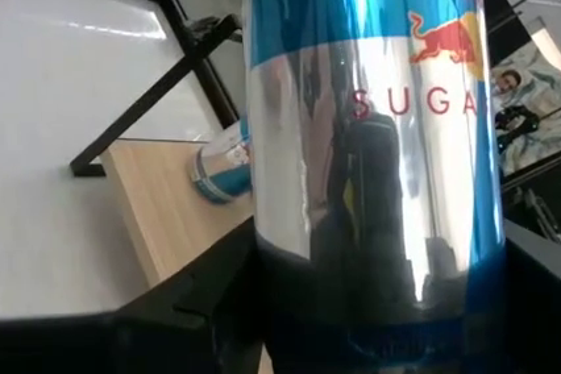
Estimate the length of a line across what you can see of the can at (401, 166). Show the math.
True span ≈ 4.8 cm
Edges: (253, 178), (496, 160)
Span in pixels = √((496 - 253)² + (178 - 160)²) = 244 px
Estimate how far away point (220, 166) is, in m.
0.349
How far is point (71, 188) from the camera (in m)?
0.319
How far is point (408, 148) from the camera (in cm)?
7.4
